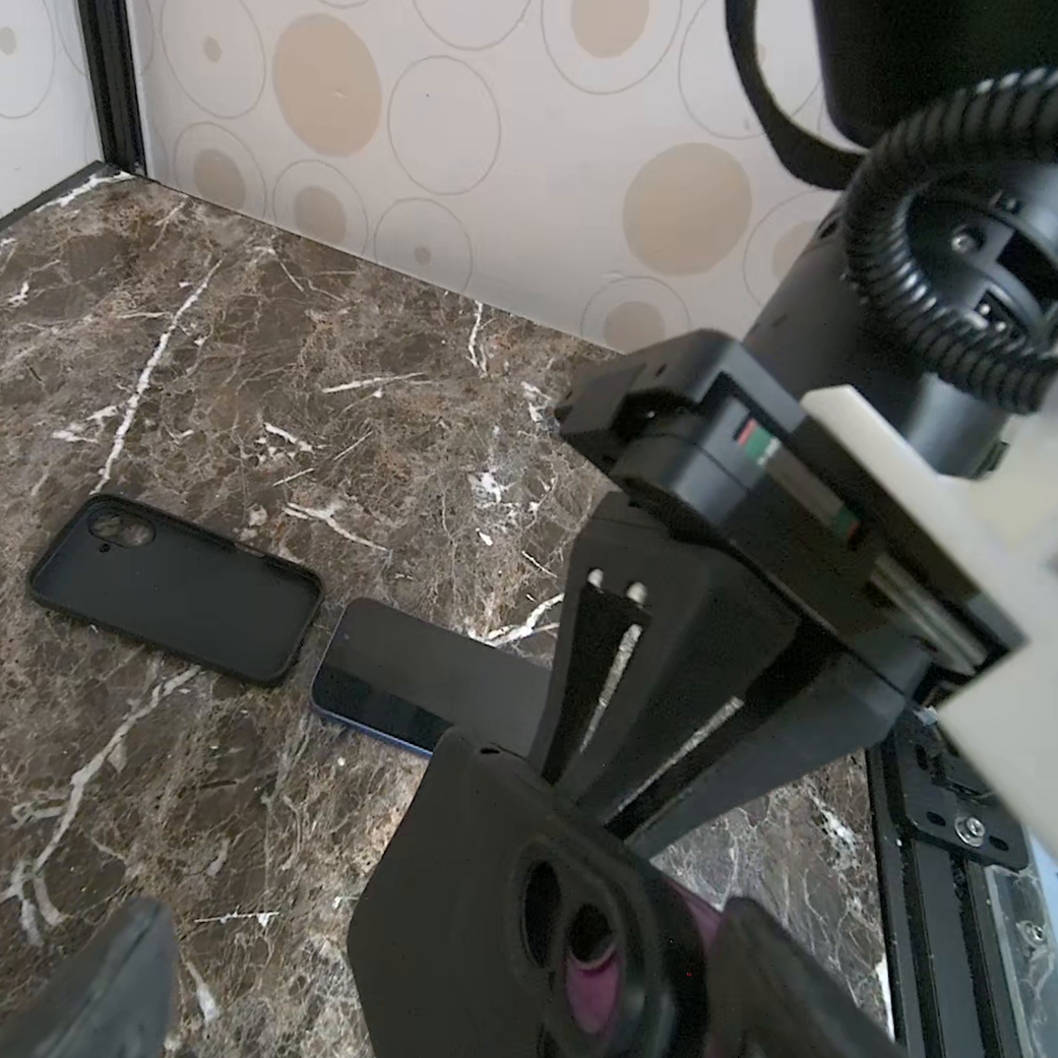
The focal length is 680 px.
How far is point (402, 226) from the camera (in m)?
0.672
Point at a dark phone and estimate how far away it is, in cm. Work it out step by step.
Pixel: (401, 675)
Endpoints: (408, 750), (453, 632)
Size in pixels = √((453 − 408)² + (750 − 632)²) = 126 px
Physical size ≈ 6.8 cm
Depth = focal length × physical size ÷ size in pixels = 680 × 6.8 ÷ 126 = 36.7 cm
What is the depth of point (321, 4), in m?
0.567
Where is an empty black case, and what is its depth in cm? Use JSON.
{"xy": [176, 602], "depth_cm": 37.7}
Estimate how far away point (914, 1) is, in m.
0.110
